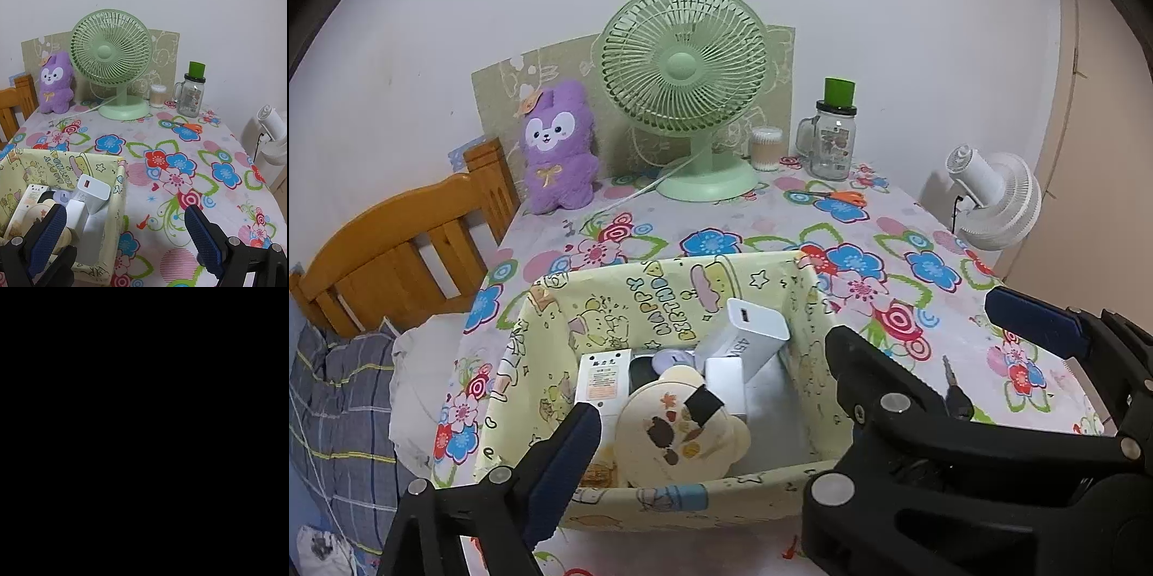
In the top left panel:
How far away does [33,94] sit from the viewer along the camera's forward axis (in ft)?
1.814

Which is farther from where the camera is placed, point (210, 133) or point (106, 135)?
point (210, 133)

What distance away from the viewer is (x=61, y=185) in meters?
0.250

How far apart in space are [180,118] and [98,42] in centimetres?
34.5

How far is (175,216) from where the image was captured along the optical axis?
26.0cm

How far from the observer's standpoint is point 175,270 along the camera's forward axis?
0.604 feet

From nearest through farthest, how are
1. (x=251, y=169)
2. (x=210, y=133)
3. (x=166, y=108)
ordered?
(x=251, y=169) < (x=210, y=133) < (x=166, y=108)

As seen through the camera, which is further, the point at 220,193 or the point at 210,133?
the point at 210,133

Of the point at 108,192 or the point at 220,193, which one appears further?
the point at 220,193

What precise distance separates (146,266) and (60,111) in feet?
1.737

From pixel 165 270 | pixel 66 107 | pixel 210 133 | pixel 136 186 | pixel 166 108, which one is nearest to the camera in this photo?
pixel 165 270

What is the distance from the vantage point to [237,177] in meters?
0.346

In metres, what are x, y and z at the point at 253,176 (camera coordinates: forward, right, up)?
(0.355, 0.285, -0.074)

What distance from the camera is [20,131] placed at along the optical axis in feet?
1.417

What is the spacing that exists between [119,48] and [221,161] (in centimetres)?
36.4

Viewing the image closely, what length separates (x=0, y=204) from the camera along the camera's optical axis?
0.171 metres

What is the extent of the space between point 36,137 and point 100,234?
0.348 metres

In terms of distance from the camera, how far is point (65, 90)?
0.504 m

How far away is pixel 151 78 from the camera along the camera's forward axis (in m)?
0.611

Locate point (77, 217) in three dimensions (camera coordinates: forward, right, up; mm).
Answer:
(193, -87, -98)

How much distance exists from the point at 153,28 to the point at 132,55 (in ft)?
0.826

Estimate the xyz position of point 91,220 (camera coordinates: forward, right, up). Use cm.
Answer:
(23.1, -8.0, -12.0)

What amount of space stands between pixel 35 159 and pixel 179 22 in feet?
2.031
